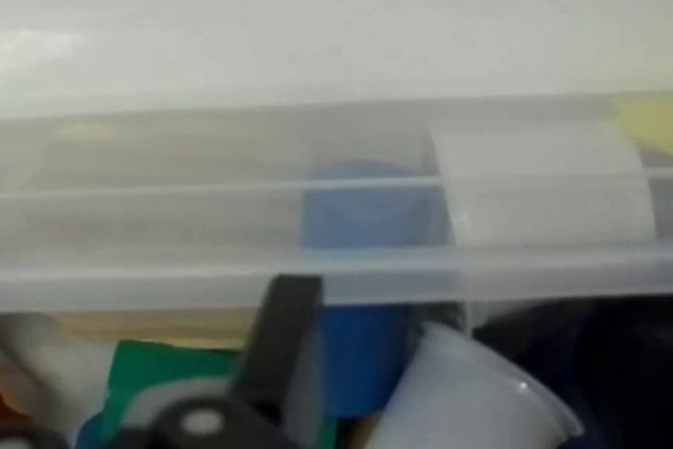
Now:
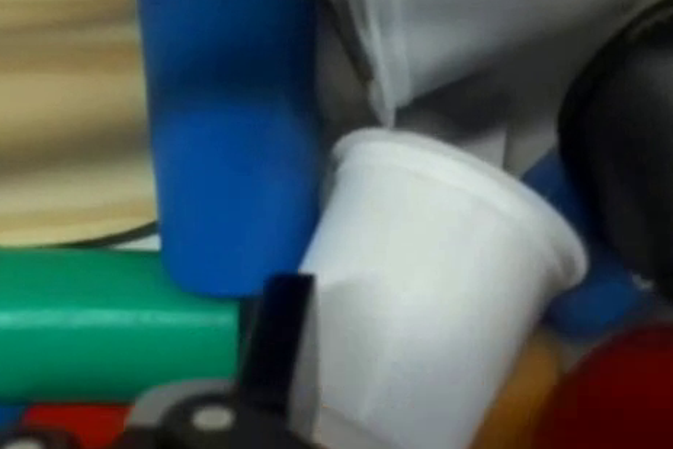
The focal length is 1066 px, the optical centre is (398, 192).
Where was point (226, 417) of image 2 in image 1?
on the gripper
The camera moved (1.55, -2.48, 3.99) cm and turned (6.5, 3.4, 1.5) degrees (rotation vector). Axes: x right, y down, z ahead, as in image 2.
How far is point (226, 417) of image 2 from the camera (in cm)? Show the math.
In image 1: it moves with the camera, so can't triangulate
Depth: about 11.5 cm
